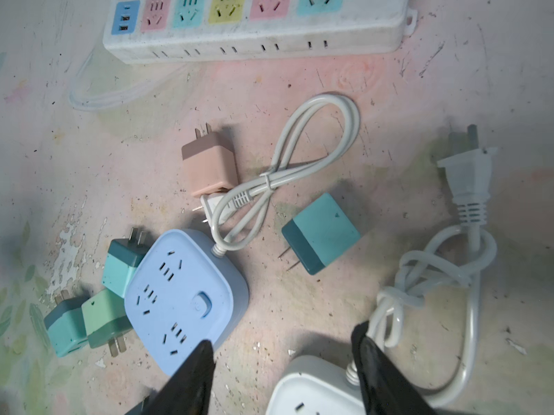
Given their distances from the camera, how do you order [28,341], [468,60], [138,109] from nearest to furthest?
[468,60]
[138,109]
[28,341]

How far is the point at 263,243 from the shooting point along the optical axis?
0.692ft

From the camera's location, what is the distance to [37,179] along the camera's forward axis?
349 millimetres

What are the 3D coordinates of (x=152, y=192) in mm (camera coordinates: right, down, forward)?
(-142, -16, 267)

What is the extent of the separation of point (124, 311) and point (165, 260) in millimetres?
83

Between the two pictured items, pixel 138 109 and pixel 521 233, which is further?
pixel 138 109

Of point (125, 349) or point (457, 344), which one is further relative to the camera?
point (125, 349)

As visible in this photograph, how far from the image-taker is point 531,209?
5.87 inches

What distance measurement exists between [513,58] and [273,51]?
0.587 ft

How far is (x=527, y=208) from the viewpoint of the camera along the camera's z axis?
5.90 inches

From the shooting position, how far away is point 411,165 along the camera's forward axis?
17.7 centimetres

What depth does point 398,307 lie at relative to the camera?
0.493ft

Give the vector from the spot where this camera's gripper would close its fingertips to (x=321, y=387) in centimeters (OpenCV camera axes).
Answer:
(2.8, 5.9, 5.9)

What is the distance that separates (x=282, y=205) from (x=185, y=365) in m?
0.145

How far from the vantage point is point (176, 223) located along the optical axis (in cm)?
24.9

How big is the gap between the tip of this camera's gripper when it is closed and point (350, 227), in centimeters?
9.5

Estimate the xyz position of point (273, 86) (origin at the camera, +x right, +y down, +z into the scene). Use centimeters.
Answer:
(-0.3, -10.7, 22.7)

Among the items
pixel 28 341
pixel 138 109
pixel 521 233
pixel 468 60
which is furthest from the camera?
pixel 28 341

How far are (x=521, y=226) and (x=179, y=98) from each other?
0.320 m

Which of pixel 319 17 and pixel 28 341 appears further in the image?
pixel 28 341

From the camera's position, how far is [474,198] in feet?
0.477

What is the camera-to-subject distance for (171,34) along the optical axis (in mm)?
240

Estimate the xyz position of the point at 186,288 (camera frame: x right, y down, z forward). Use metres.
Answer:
(-0.076, 0.064, 0.197)

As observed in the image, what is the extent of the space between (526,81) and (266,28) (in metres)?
0.192

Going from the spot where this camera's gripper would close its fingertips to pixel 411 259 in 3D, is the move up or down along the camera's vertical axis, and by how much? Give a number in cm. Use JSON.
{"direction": "up", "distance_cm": 1.9}

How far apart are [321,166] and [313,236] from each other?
0.178 feet

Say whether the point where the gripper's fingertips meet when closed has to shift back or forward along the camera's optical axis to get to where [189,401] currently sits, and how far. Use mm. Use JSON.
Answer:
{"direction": "back", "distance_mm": 19}
